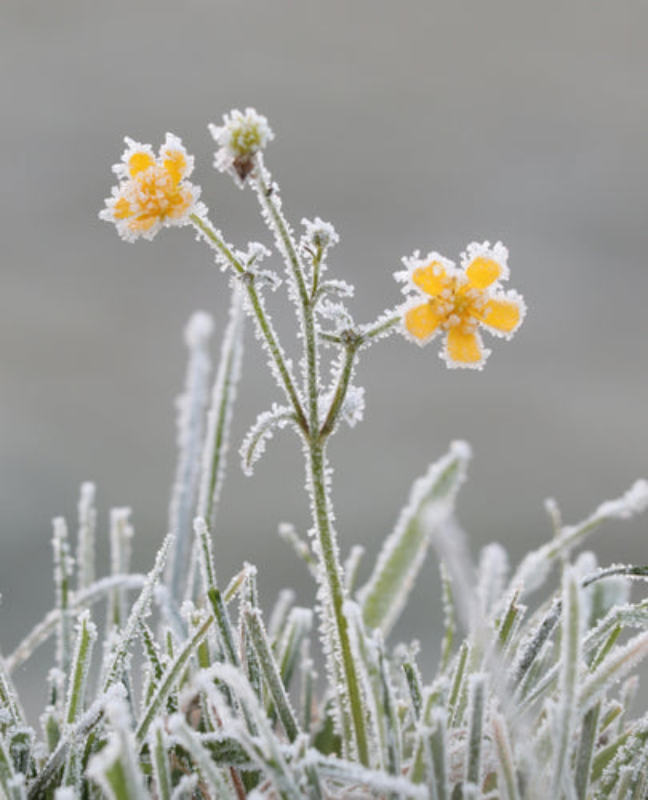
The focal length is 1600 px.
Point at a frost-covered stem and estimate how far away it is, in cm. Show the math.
Location: (320, 471)
Edge pixels: (258, 159), (364, 764)
Apparent span = √((364 − 258)² + (764 − 159)²) = 614 px
Real span ≈ 11.1 cm
Depth = focal length × real span ÷ apparent span = 1600 × 11.1 ÷ 614 = 28.9 cm
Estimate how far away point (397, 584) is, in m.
0.268
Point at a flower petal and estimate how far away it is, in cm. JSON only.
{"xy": [485, 264], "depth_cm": 30.2}
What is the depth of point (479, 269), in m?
0.302
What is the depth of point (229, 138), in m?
0.279
